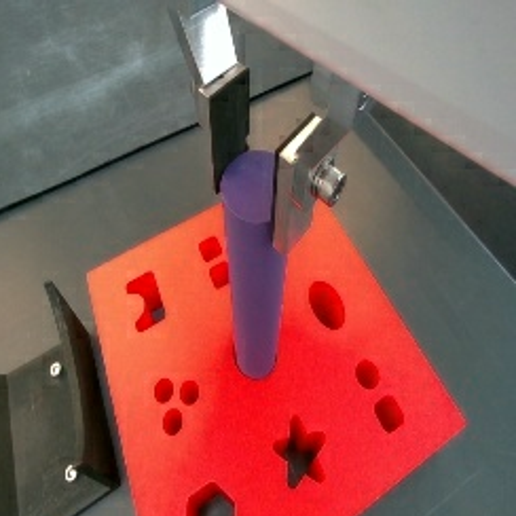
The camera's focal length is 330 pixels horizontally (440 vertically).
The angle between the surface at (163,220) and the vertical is 90 deg.
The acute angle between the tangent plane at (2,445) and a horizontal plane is 53 deg.
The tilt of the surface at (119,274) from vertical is 89 deg.
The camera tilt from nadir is 35 deg.
